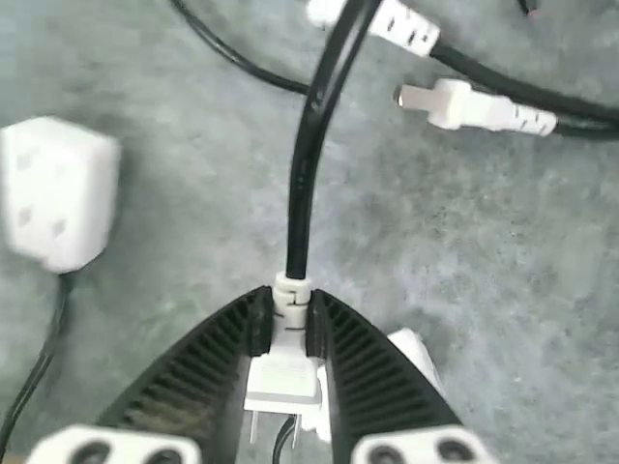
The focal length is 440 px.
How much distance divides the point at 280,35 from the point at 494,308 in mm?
144

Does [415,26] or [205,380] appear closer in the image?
[205,380]

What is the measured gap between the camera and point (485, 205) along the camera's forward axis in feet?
0.59

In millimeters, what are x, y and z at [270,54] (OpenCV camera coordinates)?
(-14, -70, 178)

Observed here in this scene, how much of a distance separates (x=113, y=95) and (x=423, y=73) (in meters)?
0.13

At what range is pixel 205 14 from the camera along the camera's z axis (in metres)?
0.18

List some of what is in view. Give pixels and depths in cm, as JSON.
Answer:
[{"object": "white two-prong plug", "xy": [282, 372], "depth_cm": 13.0}, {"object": "white outlet", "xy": [418, 353], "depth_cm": 19.1}]

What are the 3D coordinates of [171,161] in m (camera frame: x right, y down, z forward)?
(-0.057, -0.028, 0.190)

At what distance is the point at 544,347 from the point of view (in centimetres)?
19.0

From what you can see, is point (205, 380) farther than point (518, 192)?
No

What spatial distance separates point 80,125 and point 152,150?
32 millimetres

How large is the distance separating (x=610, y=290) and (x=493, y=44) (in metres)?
0.11

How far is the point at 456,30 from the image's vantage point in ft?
0.54

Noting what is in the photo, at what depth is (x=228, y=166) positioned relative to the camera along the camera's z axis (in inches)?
7.43

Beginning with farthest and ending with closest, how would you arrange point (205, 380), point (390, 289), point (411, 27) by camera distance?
point (390, 289)
point (411, 27)
point (205, 380)

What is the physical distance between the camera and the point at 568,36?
162 millimetres

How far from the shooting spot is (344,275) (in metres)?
0.19

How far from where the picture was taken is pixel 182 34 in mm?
181
